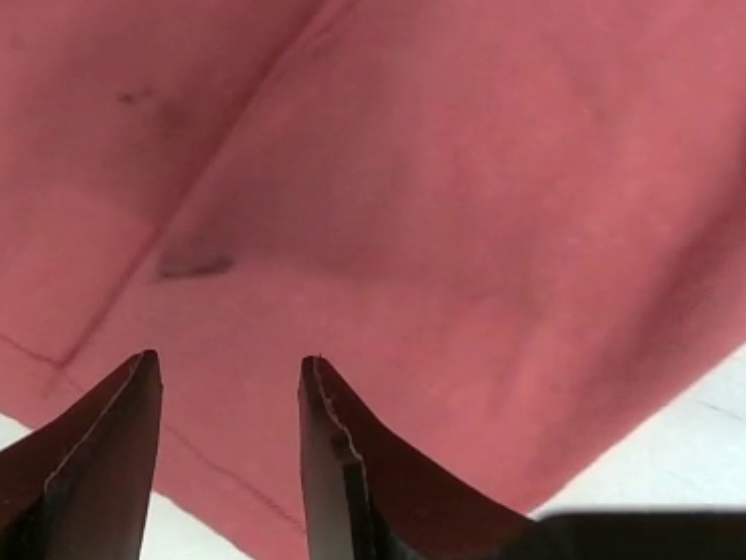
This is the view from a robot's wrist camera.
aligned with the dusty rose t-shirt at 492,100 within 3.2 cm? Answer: No
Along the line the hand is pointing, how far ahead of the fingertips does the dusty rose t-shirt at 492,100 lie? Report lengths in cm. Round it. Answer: 4
